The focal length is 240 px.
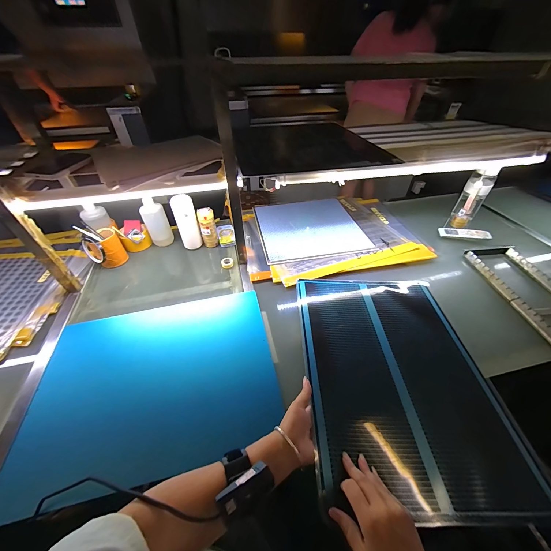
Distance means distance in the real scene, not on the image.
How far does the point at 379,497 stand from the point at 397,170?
71.6 cm

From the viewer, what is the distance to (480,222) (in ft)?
3.558

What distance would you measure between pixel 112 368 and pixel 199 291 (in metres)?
0.269

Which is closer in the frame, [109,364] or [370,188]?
[109,364]

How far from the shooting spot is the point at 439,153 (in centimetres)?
68.6

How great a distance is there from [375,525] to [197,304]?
1.775 feet

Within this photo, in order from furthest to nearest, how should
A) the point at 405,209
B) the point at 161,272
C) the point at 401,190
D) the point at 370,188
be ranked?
the point at 401,190, the point at 370,188, the point at 405,209, the point at 161,272

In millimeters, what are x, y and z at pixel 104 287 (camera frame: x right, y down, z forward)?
(-488, 35, 698)

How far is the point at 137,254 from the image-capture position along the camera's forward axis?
0.809 m

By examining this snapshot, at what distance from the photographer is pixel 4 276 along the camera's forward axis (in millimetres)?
672

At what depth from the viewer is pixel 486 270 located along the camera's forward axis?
73.1 centimetres

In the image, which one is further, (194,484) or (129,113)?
(129,113)

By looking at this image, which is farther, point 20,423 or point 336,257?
point 336,257

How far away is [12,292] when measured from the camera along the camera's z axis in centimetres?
64.3

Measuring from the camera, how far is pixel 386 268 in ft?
2.527

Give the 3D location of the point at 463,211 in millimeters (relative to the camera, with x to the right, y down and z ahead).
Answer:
(686, -234, 890)

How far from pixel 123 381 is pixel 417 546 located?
587 millimetres

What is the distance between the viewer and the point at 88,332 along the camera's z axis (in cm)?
58.0

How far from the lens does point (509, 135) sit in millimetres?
757

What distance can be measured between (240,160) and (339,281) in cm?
120.9

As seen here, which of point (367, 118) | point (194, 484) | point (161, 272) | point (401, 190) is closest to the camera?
point (194, 484)

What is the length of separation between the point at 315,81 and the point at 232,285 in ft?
6.541

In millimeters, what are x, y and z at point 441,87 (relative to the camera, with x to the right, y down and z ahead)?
(1091, -1235, 1603)
